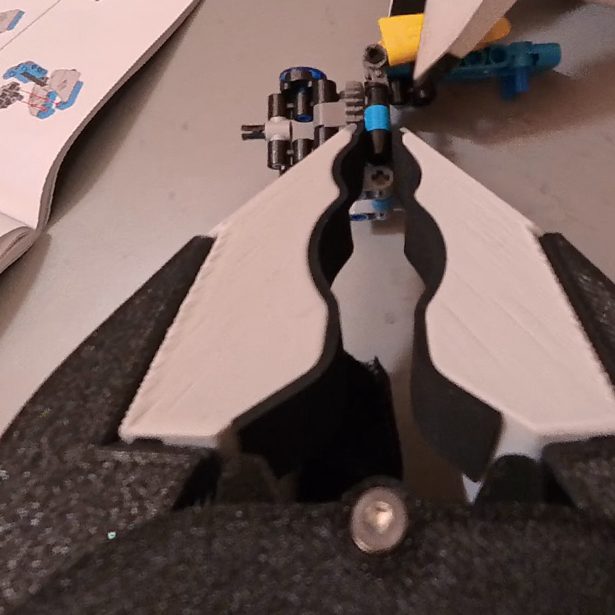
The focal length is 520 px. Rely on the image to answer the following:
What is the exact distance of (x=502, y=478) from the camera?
0.202 ft

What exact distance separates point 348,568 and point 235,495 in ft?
0.051

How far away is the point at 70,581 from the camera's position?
0.058 meters

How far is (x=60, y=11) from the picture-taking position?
218 millimetres

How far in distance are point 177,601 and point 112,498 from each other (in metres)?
0.016

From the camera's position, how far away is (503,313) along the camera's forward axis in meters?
0.078

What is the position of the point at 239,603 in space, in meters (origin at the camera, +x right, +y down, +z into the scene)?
(-0.005, 0.025, 0.055)

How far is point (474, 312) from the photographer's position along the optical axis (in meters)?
0.079

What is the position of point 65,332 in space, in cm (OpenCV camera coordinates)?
(-7.8, 0.4, 19.4)

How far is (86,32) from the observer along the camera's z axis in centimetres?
21.1

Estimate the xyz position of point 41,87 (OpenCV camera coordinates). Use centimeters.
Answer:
(-10.1, -8.7, 20.4)

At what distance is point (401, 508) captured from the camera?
0.058m

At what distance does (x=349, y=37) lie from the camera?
0.620ft

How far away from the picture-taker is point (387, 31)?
0.459 ft
